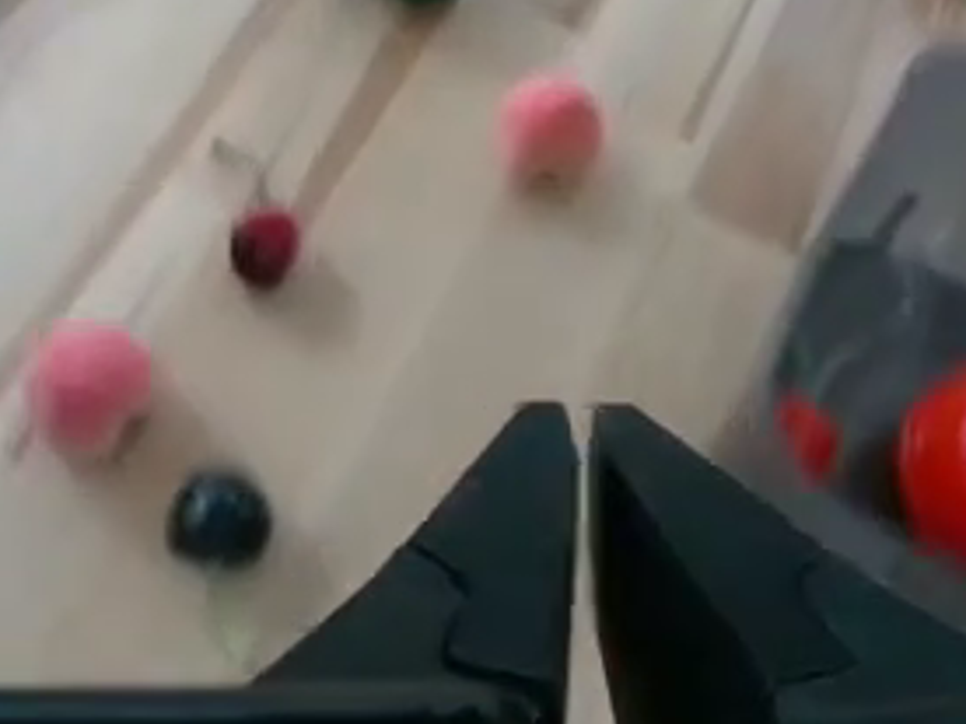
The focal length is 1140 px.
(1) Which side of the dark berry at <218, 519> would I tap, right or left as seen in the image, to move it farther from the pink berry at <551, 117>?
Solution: right
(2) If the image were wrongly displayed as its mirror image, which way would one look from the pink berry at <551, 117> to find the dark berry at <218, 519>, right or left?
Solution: right
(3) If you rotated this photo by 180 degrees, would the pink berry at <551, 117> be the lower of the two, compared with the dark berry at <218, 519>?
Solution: yes
